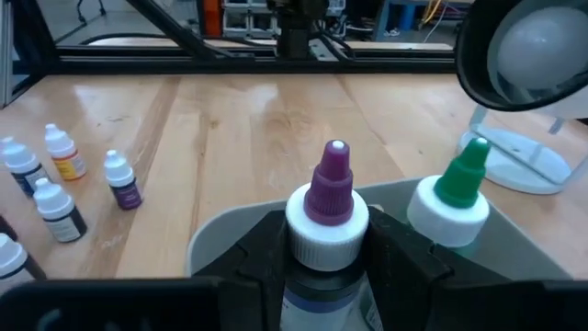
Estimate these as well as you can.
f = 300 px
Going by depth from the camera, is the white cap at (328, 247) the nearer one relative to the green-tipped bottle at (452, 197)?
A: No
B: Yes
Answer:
B
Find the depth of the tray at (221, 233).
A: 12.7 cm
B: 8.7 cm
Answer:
A
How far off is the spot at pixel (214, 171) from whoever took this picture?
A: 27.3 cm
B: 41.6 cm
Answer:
A
